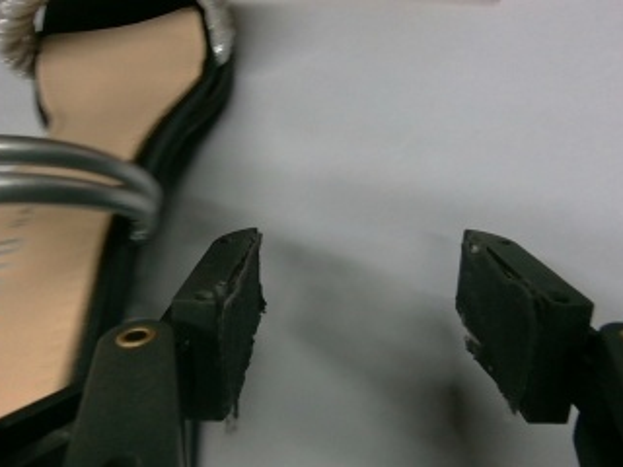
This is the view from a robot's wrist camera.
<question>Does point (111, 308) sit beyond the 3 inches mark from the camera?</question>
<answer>Yes</answer>
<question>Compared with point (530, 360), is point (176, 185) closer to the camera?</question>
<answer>No</answer>
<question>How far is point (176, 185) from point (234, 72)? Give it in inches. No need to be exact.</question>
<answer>Approximately 2 inches</answer>
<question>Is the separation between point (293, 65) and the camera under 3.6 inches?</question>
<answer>No</answer>
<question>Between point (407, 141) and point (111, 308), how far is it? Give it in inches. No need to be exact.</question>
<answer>Approximately 4 inches</answer>
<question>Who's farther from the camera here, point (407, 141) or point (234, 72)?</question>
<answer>Point (234, 72)</answer>
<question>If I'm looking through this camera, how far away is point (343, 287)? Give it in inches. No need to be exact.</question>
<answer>Approximately 5 inches</answer>
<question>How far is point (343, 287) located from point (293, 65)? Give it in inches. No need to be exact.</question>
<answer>Approximately 4 inches</answer>
